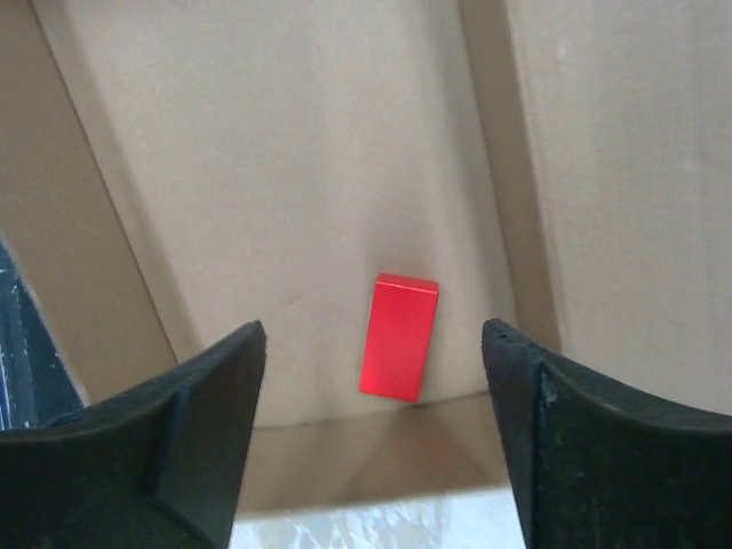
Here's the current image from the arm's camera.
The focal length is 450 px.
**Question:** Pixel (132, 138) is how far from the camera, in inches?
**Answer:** Looks like 8.3 inches.

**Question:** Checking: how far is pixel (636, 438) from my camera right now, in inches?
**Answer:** It's 2.4 inches away.

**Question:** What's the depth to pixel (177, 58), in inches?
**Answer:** It's 7.7 inches away.

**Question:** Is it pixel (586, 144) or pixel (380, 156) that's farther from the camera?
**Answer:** Pixel (380, 156), I'd say.

